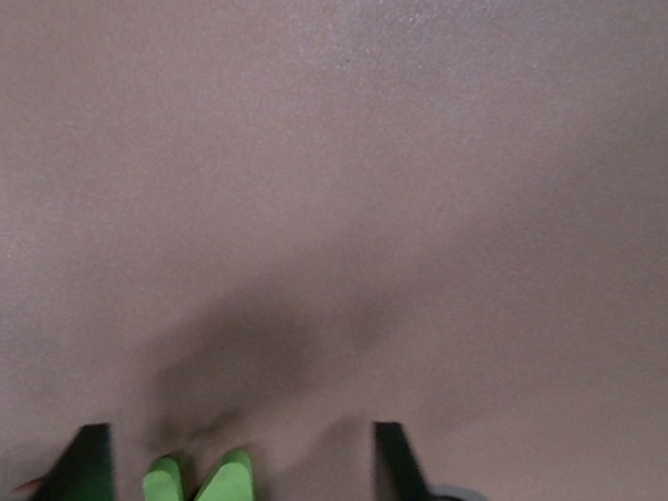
(1) Is pixel [291, 277] in excess of 24 centimeters from the lens?
(a) No
(b) Yes
Solution: (a)
(2) Is pixel [99, 7] in excess of 33 centimeters from the lens?
(a) No
(b) Yes
Solution: (a)
(3) Is pixel [660, 429] in excess of 10 centimeters from the lens?
(a) No
(b) Yes
Solution: (b)
(4) Is pixel [36, 119] in excess of 40 centimeters from the lens?
(a) No
(b) Yes
Solution: (a)
(5) Is pixel [344, 145] in excess of 30 centimeters from the lens?
(a) Yes
(b) No
Solution: (b)
